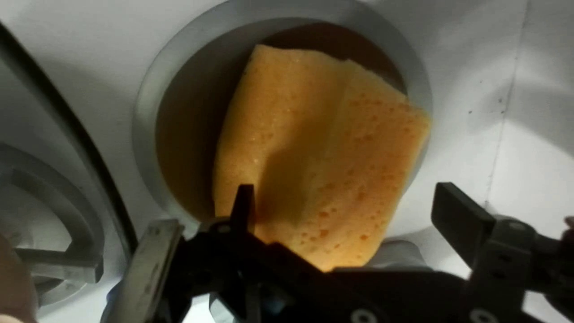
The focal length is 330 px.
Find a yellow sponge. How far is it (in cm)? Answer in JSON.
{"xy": [309, 156], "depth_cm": 14.3}
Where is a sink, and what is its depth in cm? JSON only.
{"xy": [145, 121], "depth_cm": 17.1}
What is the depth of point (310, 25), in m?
0.150
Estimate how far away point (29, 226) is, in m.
0.191
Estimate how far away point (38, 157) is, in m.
0.179
